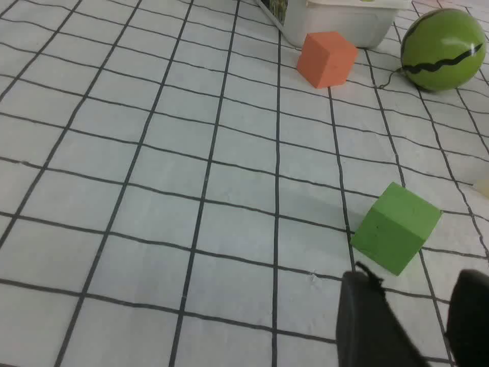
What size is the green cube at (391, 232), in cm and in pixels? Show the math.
Physical span ≈ 4.7 cm
Edge pixels: (373, 260), (417, 196)
Span in the image = √((417 − 373)² + (260 − 196)²) = 78 px
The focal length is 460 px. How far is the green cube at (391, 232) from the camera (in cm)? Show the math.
Distance = focal length × physical span ÷ span in the image = 460 × 4.7 ÷ 78 = 27.7 cm
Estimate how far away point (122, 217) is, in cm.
25.6
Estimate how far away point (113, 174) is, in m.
0.279
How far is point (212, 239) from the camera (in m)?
0.261
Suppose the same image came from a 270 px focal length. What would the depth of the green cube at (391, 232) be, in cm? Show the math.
Distance = focal length × physical span ÷ span in the image = 270 × 4.7 ÷ 78 = 16.3 cm
